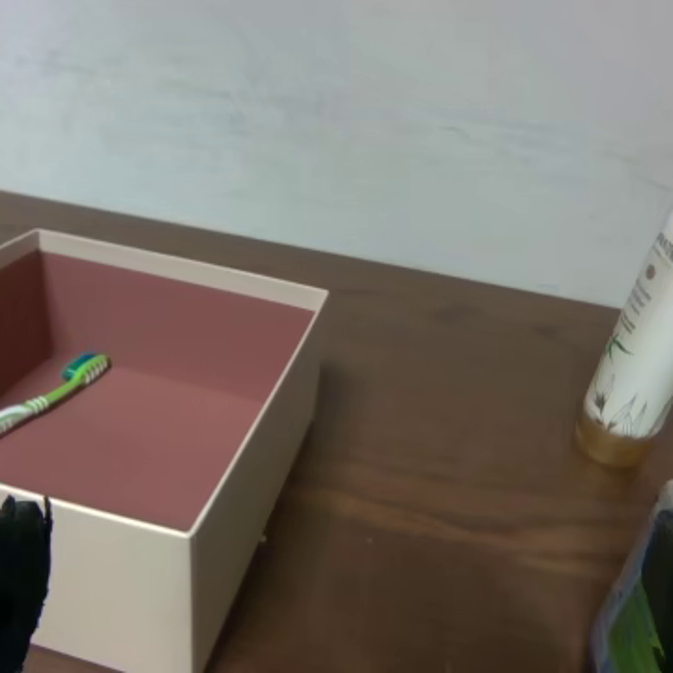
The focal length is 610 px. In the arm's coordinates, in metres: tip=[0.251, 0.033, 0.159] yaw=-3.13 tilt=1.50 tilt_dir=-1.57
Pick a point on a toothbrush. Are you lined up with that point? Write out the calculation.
Toothbrush: pixel (90, 365)
Where the gripper would land if lowered straight down: below the image
Offset right in the image ≈ -0.155 m
Offset up in the image ≈ 0.267 m
Image right, in the arm's axes = (cos(yaw), sin(yaw)) = (cos(-3.13), sin(-3.13)) = (-1.000, -0.012)
Image up, in the arm's axes = (-sin(yaw), cos(yaw)) = (0.012, -1.000)
Move = offset right · image right + offset up · image up = -0.155 · (-1.000, -0.012) + 0.267 · (0.012, -1.000) = (0.158, -0.265) m
Goal = tip + move = (0.251, 0.033) + (0.158, -0.265) = (0.409, -0.232) m
Length of the move = √(0.158² + (-0.265)²) = 0.309 m
Lined up (within 0.02 m)? 0.309 ≥ 0.02, so no
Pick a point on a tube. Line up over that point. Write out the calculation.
Tube: pixel (651, 346)
Where the gripper would land if lowered straight down: below the image
Offset right in the image ≈ 0.177 m
Offset up in the image ≈ 0.225 m
Image right, in the arm's axes = (cos(yaw), sin(yaw)) = (cos(-3.13), sin(-3.13)) = (-1.000, -0.012)
Image up, in the arm's axes = (-sin(yaw), cos(yaw)) = (0.012, -1.000)
Move = offset right · image right + offset up · image up = 0.177 · (-1.000, -0.012) + 0.225 · (0.012, -1.000) = (-0.174, -0.227) m
Goal = tip + move = (0.251, 0.033) + (-0.174, -0.227) = (0.077, -0.194) m
Length of the move = √((-0.174)² + (-0.227)²) = 0.286 m
Lined up already (within 0.02 m)? 0.286 ≥ 0.02, so no
